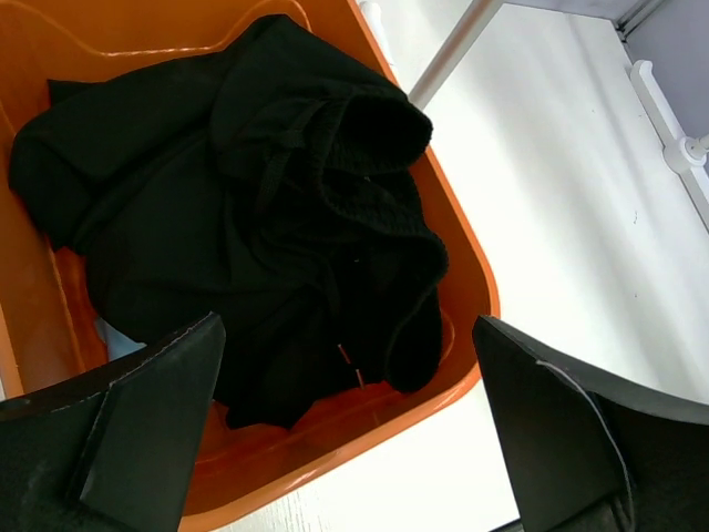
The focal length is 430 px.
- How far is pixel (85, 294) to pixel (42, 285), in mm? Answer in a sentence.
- Measured in 3D, the distance from pixel (85, 294) to pixel (42, 285) is 56 mm.
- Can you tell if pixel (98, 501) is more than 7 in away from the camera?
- no
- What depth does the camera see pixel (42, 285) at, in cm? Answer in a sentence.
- The range from the camera to pixel (42, 285) is 27.3 cm.
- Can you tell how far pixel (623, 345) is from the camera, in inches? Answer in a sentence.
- Pixel (623, 345) lies at roughly 21.2 in from the camera.
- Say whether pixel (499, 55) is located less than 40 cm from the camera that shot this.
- no
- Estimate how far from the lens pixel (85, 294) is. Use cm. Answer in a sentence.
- Pixel (85, 294) appears at a camera distance of 32.8 cm.
